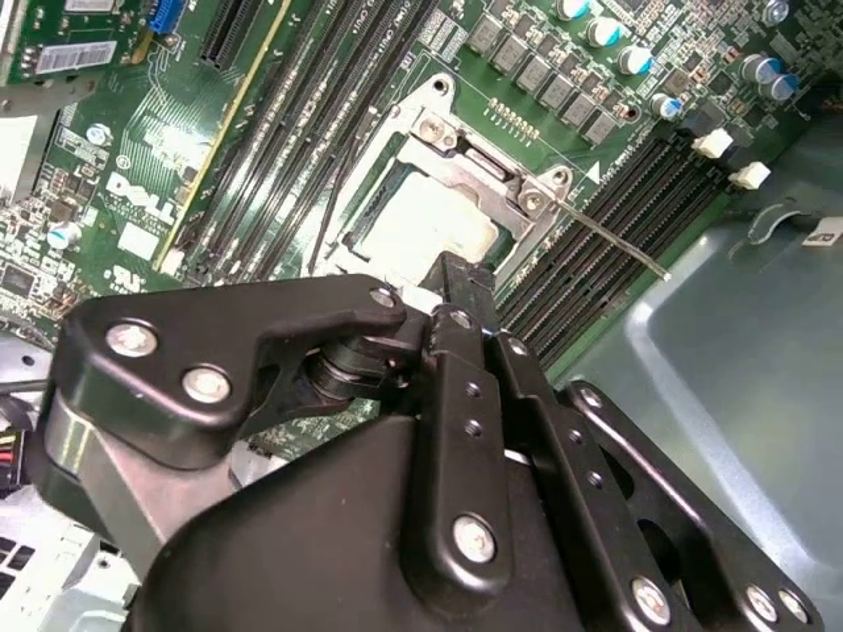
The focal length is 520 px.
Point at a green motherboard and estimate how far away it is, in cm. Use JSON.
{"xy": [256, 138], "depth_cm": 18.5}
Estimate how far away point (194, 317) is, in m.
0.08
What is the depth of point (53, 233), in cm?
19.7
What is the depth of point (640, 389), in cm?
19.9
